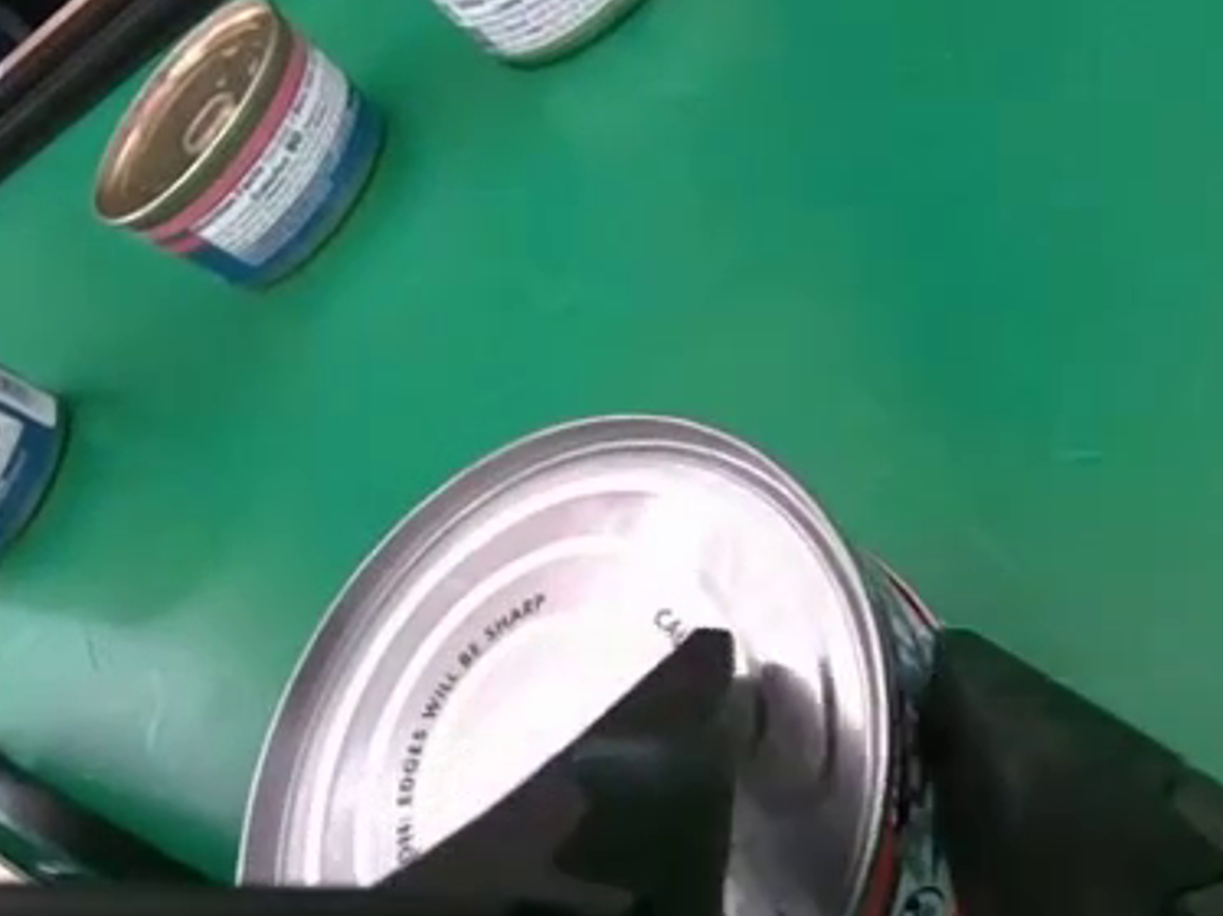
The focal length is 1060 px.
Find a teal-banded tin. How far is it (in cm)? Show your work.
Position in the image: (246, 142)
Opposite edges: (177, 252), (313, 48)
Apparent size = √((313 − 177)² + (252 − 48)²) = 245 px
Real size ≈ 7.4 cm
Depth = focal length × real size ÷ apparent size = 1060 × 7.4 ÷ 245 = 32.0 cm
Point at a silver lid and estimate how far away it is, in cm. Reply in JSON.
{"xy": [622, 534], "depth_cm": 12.4}
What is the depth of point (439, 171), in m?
0.313
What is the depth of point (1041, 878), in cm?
7.5
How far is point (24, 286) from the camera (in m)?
0.466
